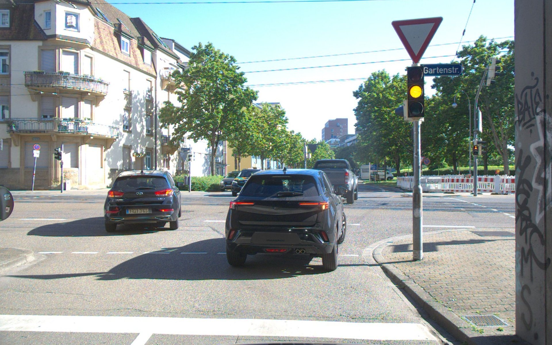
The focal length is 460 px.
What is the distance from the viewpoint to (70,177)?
36.2 m

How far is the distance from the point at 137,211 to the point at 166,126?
111 ft

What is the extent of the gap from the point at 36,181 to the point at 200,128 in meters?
13.9

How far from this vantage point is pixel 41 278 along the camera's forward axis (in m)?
6.90

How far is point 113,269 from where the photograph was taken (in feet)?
24.5

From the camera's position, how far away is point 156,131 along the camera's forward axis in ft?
161

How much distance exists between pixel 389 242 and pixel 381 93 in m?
40.5

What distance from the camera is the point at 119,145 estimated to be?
138ft

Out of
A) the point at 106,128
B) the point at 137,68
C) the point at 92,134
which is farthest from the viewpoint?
the point at 137,68

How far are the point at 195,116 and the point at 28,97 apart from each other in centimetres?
1342

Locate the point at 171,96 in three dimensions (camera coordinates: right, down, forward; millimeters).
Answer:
(-12306, -7934, 52502)

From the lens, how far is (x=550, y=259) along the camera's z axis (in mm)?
3828

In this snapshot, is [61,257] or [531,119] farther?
[61,257]

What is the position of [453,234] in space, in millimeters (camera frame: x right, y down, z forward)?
(4003, 1431, 10745)

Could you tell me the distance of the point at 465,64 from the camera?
7858 millimetres

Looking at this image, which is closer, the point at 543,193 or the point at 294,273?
the point at 543,193

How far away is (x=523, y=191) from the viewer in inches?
166

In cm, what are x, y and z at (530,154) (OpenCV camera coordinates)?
(220, -13, 409)

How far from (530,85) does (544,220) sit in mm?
1136

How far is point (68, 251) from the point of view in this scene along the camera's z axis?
358 inches

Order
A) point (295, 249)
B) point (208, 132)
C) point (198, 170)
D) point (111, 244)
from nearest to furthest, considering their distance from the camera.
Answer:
point (295, 249), point (111, 244), point (208, 132), point (198, 170)

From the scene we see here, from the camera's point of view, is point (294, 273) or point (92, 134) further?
point (92, 134)

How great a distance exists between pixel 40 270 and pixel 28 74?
32.3 metres
